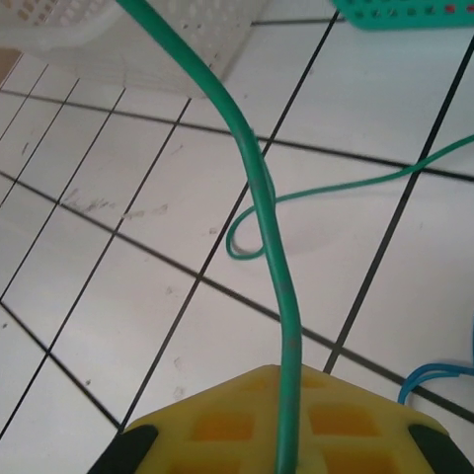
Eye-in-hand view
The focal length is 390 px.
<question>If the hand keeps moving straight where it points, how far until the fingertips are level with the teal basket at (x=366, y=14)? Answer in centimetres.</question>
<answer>19.7 cm.</answer>
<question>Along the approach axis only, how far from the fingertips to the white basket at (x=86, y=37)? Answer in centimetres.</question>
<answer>16.7 cm.</answer>
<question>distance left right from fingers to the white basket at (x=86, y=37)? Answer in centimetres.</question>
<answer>Left: 10.3 cm.</answer>
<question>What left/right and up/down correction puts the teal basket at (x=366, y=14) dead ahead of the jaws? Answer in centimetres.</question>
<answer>Right: 5.3 cm / up: 9.0 cm.</answer>
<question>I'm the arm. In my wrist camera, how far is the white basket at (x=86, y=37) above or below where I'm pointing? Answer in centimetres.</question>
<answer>Up: 7.8 cm.</answer>
